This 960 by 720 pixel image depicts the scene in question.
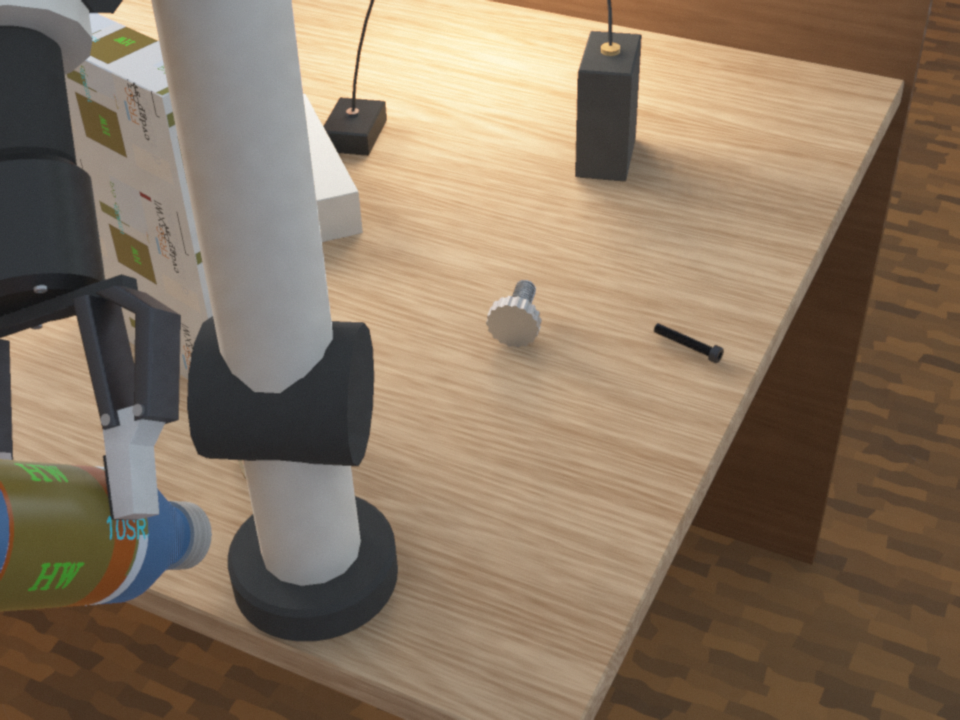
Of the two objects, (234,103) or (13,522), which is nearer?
(13,522)

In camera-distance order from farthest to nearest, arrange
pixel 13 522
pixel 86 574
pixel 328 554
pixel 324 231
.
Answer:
pixel 324 231 → pixel 328 554 → pixel 86 574 → pixel 13 522

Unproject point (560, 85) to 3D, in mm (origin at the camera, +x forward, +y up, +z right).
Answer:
(1534, 324, 95)

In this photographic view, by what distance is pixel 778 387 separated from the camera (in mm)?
1883

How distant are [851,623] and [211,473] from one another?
1249 mm

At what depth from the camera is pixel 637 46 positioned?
4.378ft

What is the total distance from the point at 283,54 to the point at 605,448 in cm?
49.8

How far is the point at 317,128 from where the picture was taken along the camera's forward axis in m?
1.375

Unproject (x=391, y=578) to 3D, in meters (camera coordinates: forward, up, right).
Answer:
(0.943, -0.158, -0.064)

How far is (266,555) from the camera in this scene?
3.020 feet

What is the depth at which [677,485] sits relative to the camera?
3.392ft

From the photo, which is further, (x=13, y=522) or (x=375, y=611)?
(x=375, y=611)

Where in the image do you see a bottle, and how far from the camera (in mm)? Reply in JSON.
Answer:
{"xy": [83, 539], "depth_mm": 476}

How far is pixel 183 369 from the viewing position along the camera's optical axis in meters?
1.142

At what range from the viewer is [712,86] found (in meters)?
1.522

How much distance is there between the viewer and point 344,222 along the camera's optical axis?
129.6 centimetres

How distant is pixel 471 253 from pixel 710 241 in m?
0.236

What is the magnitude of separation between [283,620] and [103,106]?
41.3 centimetres
